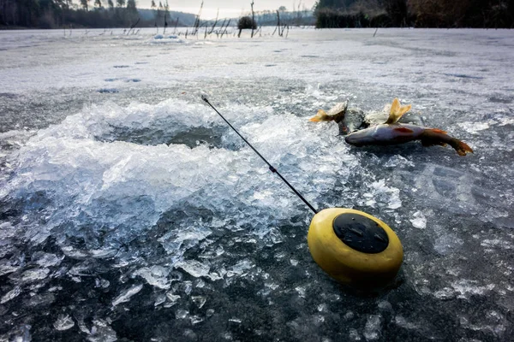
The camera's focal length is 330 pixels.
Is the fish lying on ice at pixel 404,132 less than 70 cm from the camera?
yes
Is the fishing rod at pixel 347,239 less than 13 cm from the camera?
no
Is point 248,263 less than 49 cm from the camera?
yes
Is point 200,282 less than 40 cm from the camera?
yes
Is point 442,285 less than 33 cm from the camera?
yes
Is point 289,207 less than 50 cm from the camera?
yes
